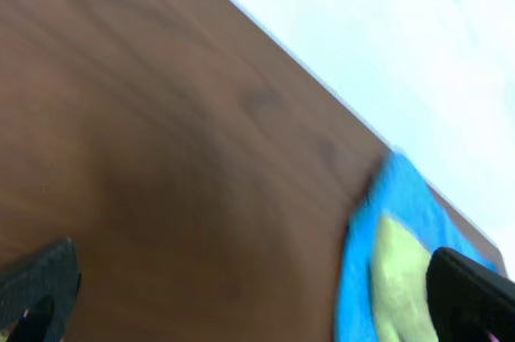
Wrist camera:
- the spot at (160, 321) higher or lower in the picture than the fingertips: Lower.
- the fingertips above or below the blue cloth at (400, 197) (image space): Below.
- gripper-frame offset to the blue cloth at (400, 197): Right by 5.5 in, then down by 4.8 in, then forward by 8.7 in.
